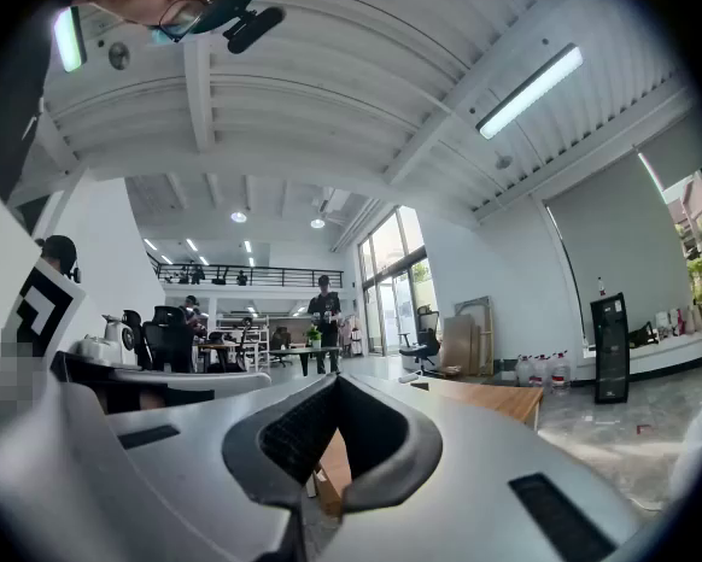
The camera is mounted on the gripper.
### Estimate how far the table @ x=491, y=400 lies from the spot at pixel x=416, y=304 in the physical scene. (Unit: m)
~3.831m

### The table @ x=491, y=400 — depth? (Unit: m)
~0.658m

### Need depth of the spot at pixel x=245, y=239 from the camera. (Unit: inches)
~247.9in

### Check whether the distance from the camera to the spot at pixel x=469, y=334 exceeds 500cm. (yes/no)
no

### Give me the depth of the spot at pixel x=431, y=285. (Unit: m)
~4.013m

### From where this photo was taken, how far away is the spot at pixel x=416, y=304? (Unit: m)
~4.371m

